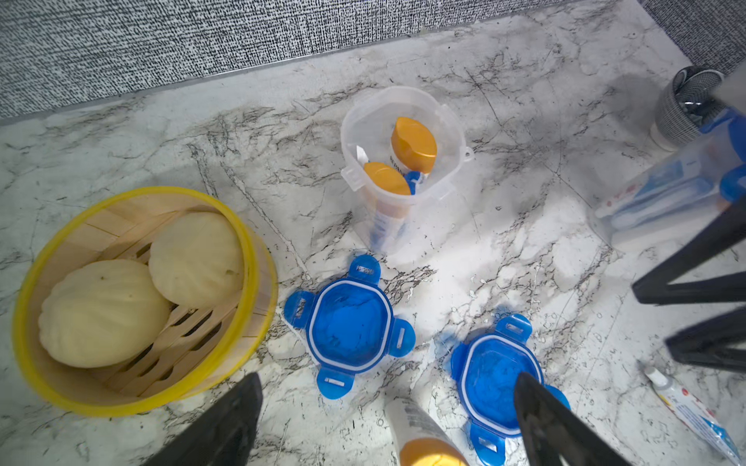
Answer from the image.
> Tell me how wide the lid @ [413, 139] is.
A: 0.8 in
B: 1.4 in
B
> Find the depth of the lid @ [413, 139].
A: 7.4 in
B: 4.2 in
A
